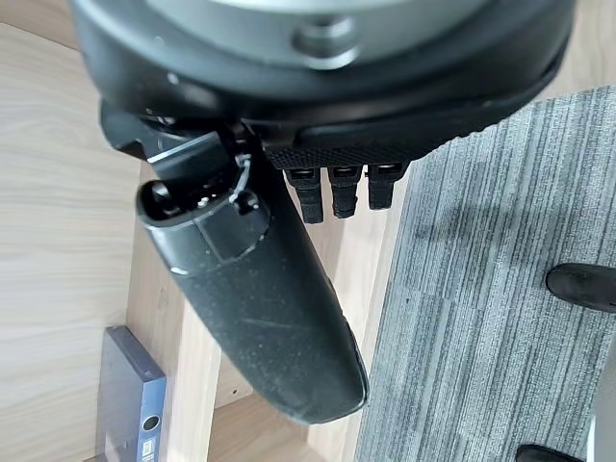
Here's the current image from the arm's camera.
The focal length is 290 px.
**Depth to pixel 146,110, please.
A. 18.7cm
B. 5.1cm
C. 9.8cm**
B

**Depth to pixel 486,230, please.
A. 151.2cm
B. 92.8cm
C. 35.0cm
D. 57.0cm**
D

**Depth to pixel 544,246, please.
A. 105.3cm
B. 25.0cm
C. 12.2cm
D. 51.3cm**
D

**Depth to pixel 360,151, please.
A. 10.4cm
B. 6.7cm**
B

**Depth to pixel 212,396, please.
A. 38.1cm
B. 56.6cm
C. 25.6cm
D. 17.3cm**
A

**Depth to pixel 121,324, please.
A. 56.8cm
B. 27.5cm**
A

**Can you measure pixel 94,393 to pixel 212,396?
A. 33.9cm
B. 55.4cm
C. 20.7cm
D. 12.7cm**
A

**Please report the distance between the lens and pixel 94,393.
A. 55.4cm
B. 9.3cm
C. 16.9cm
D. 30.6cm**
A

